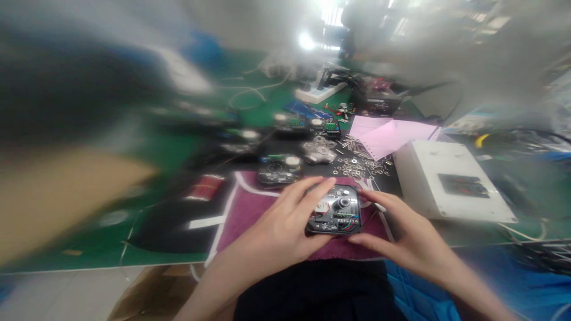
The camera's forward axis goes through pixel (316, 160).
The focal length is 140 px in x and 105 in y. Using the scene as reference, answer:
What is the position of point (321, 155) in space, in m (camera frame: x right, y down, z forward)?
(0.012, -0.016, 0.309)

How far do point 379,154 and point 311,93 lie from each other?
35.6 cm

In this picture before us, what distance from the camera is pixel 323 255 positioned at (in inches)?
8.52

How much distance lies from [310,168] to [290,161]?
8.4 cm

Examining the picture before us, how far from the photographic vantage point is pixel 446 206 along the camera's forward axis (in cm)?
21.3

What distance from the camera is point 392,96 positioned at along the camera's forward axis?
0.418 m

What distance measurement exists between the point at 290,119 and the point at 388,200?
29.2 centimetres

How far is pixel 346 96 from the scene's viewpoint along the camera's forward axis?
61.4cm

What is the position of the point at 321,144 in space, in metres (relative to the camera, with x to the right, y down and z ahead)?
(0.013, -0.046, 0.295)

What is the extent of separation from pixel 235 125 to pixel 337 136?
242mm

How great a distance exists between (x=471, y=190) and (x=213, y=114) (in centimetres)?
54.4

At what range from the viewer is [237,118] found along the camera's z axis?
34.5 centimetres

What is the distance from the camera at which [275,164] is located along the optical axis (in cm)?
26.7

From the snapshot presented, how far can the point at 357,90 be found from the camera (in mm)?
455

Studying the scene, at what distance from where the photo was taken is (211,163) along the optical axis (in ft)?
0.963

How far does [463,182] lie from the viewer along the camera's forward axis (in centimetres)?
23.2

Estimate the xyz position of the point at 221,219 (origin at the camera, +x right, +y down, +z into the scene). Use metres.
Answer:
(-0.155, 0.131, 0.232)

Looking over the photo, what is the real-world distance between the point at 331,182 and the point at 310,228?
0.289 feet
